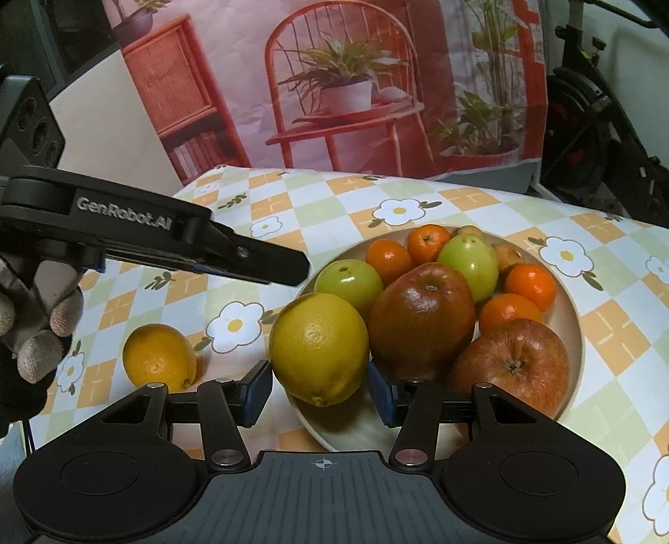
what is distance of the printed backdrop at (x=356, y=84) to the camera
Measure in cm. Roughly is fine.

69 cm

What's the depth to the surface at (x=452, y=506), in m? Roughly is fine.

0.04 m

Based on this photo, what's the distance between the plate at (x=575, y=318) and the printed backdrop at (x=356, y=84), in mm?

783 mm

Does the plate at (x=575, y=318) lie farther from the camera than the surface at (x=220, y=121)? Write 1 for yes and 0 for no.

0

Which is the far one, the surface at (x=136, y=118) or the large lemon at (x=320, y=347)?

The surface at (x=136, y=118)

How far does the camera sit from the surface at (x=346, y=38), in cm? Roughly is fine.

59 cm

